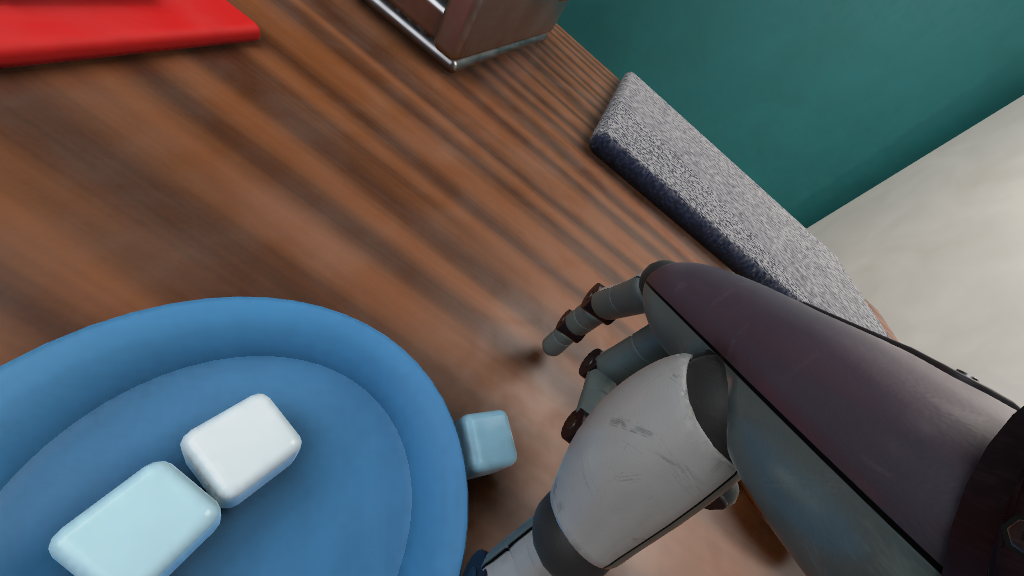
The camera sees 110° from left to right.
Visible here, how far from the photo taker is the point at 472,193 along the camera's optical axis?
28.7 cm

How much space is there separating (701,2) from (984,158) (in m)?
1.967

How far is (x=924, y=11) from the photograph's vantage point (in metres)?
2.292

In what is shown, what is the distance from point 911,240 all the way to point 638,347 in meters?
3.114

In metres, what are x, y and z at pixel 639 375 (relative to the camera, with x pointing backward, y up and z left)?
(-0.085, -0.021, -0.030)

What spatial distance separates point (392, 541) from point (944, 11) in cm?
393.9

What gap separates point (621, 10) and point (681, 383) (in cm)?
352.4

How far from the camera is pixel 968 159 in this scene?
2187 millimetres

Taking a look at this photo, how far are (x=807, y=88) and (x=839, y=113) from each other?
1.037 ft

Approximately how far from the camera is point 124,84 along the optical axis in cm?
18.1

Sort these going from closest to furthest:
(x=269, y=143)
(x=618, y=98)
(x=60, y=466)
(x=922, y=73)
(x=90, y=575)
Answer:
(x=90, y=575), (x=60, y=466), (x=269, y=143), (x=618, y=98), (x=922, y=73)

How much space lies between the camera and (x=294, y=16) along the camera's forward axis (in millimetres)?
291

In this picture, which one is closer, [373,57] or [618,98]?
[373,57]

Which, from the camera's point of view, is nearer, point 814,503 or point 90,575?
point 814,503

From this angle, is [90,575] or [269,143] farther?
[269,143]

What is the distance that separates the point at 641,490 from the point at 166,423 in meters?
0.147

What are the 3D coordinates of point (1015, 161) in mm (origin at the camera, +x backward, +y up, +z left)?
(-1963, 688, -2737)

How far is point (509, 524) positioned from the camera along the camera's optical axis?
0.531 feet

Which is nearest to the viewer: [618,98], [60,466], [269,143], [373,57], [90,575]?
[90,575]

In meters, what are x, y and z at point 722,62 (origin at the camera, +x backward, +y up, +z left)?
(-2.753, 1.720, -1.606)

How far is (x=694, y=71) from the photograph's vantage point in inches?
111.80

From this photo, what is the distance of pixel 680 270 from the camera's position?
4.26 inches

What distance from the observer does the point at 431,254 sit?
0.745 feet
